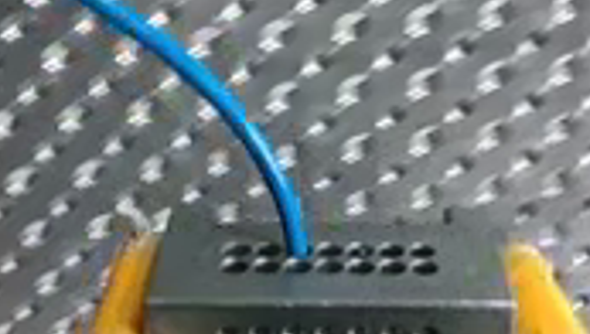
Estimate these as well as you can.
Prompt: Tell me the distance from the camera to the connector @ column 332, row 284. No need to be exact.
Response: Approximately 12 cm

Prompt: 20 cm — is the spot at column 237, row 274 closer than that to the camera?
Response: Yes

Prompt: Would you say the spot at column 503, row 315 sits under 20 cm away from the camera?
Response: Yes

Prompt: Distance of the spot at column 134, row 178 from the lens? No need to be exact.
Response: Approximately 31 cm

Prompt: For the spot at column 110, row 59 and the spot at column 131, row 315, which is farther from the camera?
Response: The spot at column 110, row 59

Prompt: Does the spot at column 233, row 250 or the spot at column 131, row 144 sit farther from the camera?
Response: The spot at column 131, row 144

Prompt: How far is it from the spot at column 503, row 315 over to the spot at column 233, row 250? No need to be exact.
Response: Approximately 3 cm

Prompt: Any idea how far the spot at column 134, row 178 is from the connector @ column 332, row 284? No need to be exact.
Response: Approximately 20 cm

